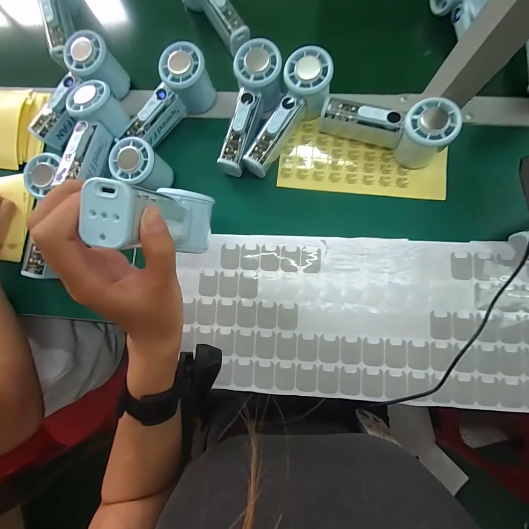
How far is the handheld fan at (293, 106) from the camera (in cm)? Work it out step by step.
Edges: (320, 47), (261, 178)
Real size ≈ 18.4 cm
Size in the image = √((320 − 261)² + (178 − 47)²) = 144 px
Focal length ≈ 260 px
Depth = focal length × real size ÷ size in the image = 260 × 18.4 ÷ 144 = 33.2 cm
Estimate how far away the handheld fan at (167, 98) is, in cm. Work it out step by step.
Edges: (200, 49), (153, 148)
Real size ≈ 14.5 cm
Size in the image = √((200 − 153)² + (148 − 49)²) = 110 px
Depth = focal length × real size ÷ size in the image = 260 × 14.5 ÷ 110 = 34.3 cm
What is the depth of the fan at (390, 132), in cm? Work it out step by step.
Edges: (319, 127), (461, 127)
Real size ≈ 17.6 cm
Size in the image = 461 − 319 = 142 px
Depth = focal length × real size ÷ size in the image = 260 × 17.6 ÷ 142 = 32.2 cm
